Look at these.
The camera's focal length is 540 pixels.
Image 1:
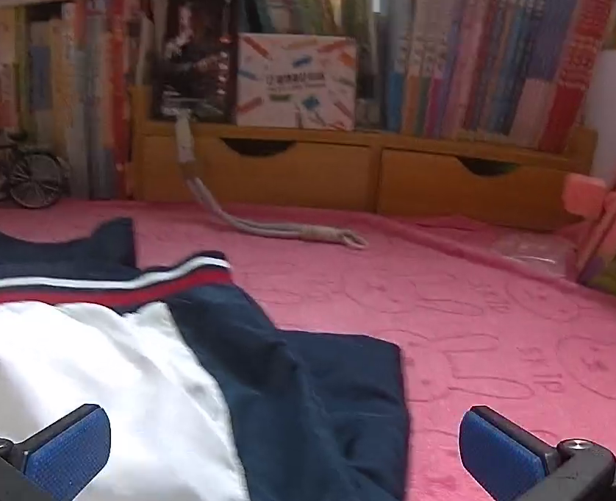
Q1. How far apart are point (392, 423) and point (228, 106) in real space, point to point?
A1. Approx. 415 millimeters.

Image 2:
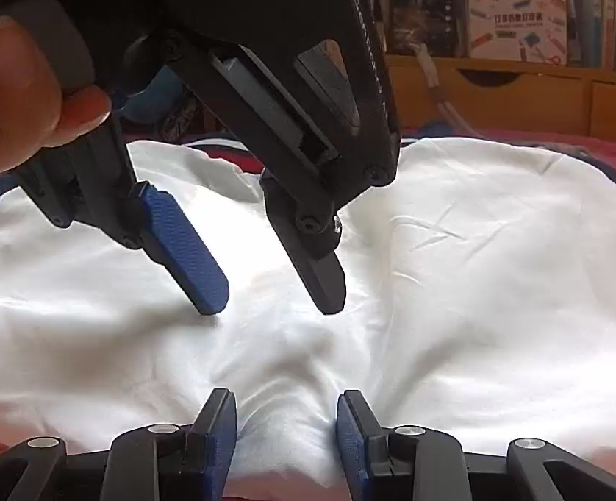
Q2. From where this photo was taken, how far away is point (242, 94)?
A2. Approx. 110 millimeters.

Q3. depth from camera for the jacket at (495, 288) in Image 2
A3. Approx. 201 millimeters.

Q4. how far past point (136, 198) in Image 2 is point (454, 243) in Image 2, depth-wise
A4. Approx. 59 millimeters.

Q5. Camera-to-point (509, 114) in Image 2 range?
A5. Approx. 579 millimeters.

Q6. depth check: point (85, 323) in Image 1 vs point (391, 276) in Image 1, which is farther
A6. Point (391, 276) in Image 1.

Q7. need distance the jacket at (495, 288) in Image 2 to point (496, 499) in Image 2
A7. Approx. 124 millimeters.

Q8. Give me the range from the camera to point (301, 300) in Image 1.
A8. Approx. 393 millimeters.

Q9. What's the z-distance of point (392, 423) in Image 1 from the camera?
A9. Approx. 234 millimeters.

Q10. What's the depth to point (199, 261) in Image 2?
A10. Approx. 177 millimeters.

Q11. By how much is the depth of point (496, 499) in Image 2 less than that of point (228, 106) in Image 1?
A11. 474 millimeters.

